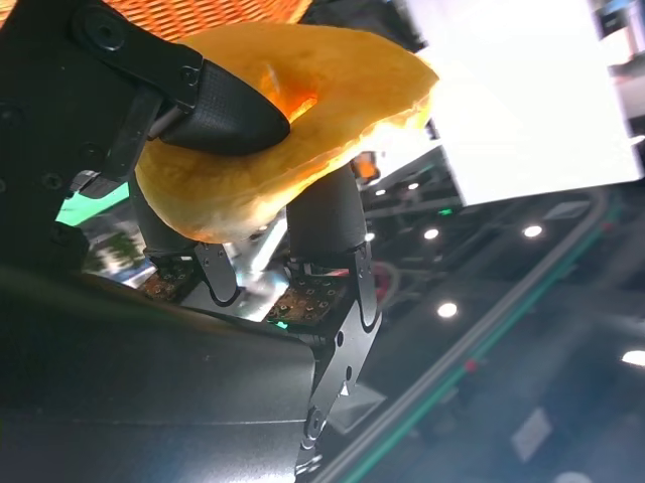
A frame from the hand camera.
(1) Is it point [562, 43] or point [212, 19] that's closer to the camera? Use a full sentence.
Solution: Of point [562, 43] and point [212, 19], the one in front from the camera's view is point [212, 19].
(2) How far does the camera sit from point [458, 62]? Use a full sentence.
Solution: Looking through the camera, point [458, 62] is about 2.26m away.
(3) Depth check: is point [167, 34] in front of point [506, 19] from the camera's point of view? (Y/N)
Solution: Y
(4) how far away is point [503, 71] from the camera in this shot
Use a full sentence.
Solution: From where the picture was taken, point [503, 71] is about 2.10m away.
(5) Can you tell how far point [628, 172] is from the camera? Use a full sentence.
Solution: Point [628, 172] is at a depth of 1.92m.
